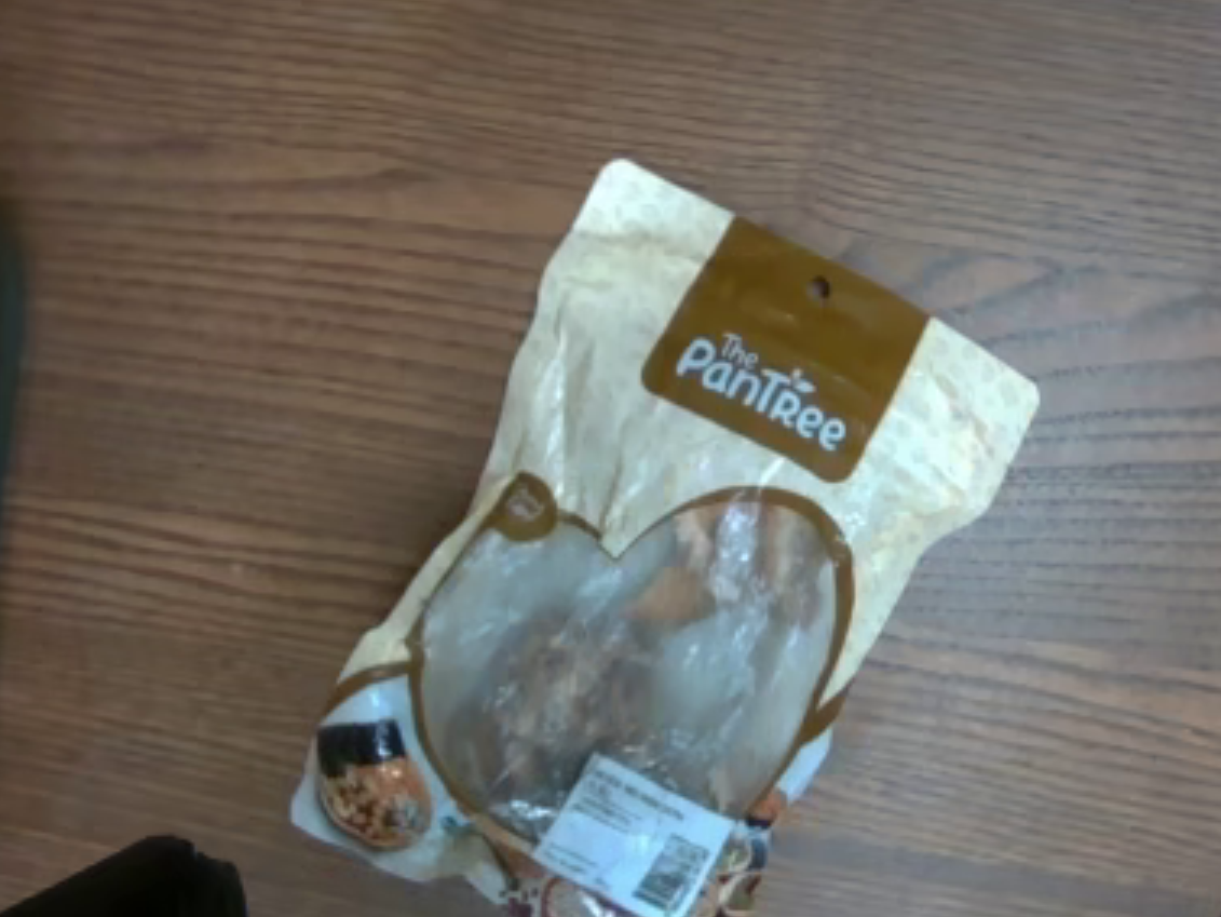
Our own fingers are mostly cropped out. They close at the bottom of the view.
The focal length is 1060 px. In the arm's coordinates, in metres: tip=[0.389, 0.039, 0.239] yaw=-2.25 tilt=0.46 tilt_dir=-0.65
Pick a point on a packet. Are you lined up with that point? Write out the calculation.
Packet: at (762, 429)
Going straight down, the gripper lands at: (727, 646)
Offset right in the image ≈ 0.010 m
Offset up in the image ≈ 0.064 m
Image right, in the arm's axes = (cos(yaw), sin(yaw)) = (cos(-2.25), sin(-2.25)) = (-0.628, -0.778)
Image up, in the arm's axes = (-sin(yaw), cos(yaw)) = (0.778, -0.628)
Move = offset right * image right + offset up * image up = 0.010 * (-0.628, -0.778) + 0.064 * (0.778, -0.628) = (0.044, -0.048) m
New position = tip + move = (0.389, 0.039) + (0.044, -0.048) = (0.433, -0.009) m
Distance to move = sqrt(0.044^2 + (-0.048)^2) = 0.065 m
Lined up (within 0.02 m)? 0.065 >= 0.02, so no
